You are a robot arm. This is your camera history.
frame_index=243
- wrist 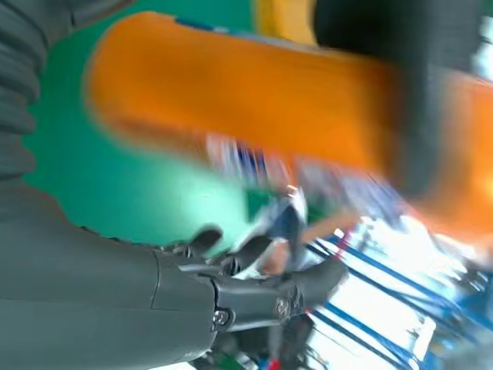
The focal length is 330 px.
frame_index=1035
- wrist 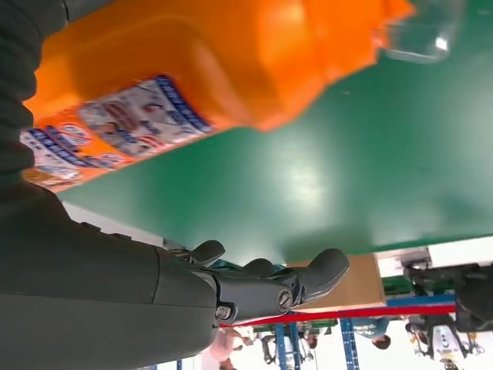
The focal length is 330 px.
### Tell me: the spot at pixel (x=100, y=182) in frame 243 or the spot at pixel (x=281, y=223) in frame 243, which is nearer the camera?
The spot at pixel (x=100, y=182) in frame 243.

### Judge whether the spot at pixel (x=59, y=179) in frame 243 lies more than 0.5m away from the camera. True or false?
False.

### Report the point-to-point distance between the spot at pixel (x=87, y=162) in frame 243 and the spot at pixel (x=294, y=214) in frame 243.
0.628m.

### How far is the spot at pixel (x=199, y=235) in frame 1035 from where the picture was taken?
0.580m.

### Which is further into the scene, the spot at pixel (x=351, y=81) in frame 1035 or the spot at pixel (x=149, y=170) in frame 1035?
The spot at pixel (x=149, y=170) in frame 1035.

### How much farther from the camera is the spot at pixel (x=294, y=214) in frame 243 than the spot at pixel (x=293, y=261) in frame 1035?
0.134m.

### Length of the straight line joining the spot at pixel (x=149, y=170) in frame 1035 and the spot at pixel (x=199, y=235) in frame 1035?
0.239m.

